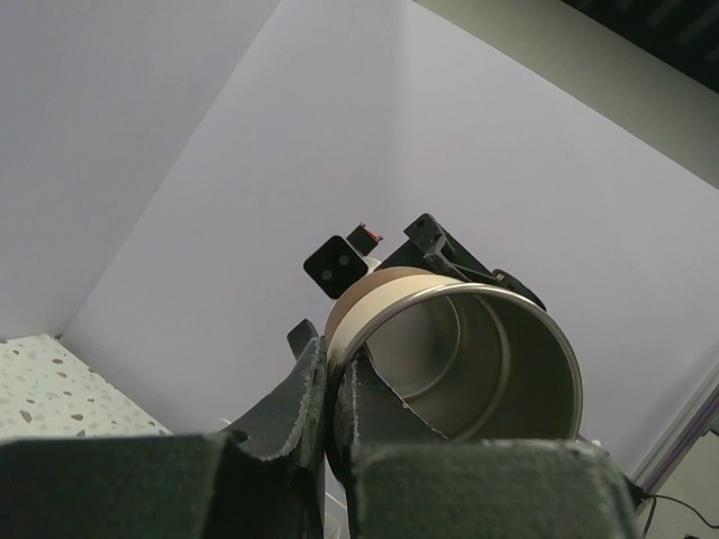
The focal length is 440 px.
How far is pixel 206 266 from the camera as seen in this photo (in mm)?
863

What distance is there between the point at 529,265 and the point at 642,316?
0.686 feet

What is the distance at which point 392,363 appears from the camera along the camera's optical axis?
0.185 m

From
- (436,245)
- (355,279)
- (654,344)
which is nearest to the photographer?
(436,245)

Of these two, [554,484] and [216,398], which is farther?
[216,398]

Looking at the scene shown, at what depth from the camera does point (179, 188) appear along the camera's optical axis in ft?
2.854

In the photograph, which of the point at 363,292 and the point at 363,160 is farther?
the point at 363,160

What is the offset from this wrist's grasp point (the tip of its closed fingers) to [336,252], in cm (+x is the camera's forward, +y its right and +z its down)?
(20.8, -1.6, -4.1)

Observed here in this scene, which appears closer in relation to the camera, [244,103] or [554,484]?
[554,484]

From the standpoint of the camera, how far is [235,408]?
850mm

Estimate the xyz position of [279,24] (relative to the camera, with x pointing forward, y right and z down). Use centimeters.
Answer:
(83.9, -16.9, -48.1)

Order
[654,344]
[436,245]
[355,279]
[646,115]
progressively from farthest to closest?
[646,115], [654,344], [355,279], [436,245]

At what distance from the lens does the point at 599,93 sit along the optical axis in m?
2.118

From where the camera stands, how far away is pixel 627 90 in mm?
2112

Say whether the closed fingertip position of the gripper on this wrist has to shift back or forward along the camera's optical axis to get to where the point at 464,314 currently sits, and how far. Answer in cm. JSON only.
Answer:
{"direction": "forward", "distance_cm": 3.2}

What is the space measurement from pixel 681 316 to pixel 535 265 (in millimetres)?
259

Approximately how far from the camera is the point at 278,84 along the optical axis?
2.752 ft

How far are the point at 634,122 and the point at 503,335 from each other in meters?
2.424

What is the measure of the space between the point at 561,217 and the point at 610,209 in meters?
0.084

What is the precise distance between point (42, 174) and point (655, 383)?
3.395ft

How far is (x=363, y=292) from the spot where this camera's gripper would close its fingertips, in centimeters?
2.1

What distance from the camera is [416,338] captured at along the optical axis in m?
0.186

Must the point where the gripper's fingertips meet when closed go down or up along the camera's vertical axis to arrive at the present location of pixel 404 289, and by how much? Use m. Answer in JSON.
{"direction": "up", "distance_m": 0.019}

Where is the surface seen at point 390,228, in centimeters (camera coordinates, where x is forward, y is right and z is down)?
(81.1, 4.4, -8.2)

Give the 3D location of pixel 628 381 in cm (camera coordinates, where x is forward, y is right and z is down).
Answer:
(75.7, 45.7, 18.9)

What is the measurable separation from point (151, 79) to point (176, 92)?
0.067m

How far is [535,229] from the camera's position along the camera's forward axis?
2.542 feet
